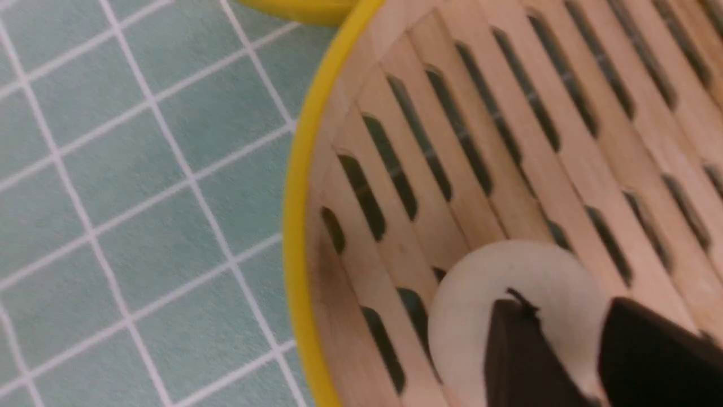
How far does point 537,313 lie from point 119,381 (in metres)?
0.17

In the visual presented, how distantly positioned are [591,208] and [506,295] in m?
0.06

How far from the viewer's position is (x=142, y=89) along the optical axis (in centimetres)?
23.1

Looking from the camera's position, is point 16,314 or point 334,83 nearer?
point 334,83

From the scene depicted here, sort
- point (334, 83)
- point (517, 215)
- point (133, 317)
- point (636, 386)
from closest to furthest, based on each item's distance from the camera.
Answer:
point (636, 386)
point (334, 83)
point (517, 215)
point (133, 317)

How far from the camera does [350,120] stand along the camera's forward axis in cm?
18.6

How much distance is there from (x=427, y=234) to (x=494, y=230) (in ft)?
0.07

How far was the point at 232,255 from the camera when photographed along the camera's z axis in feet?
0.70

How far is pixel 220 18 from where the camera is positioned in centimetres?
23.4

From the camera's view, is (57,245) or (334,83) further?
(57,245)

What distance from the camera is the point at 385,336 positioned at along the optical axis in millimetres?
180

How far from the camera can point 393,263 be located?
0.578 feet

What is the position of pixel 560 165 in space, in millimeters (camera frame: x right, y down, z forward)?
(68, -15, 180)

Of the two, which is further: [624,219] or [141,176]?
[141,176]

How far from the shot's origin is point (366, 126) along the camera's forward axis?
193 mm

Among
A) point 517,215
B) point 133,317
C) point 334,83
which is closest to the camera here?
point 334,83

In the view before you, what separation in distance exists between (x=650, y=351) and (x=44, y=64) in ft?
0.87

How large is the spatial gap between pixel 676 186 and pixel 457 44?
3.62 inches

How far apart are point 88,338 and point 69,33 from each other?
14.1 centimetres

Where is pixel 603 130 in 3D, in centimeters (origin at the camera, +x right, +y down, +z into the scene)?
(8.4, -2.8, 18.1)

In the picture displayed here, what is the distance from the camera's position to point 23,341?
0.22m

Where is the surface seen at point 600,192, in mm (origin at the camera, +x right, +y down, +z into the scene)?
(81, -6, 176)

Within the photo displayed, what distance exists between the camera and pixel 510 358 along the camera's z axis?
92mm
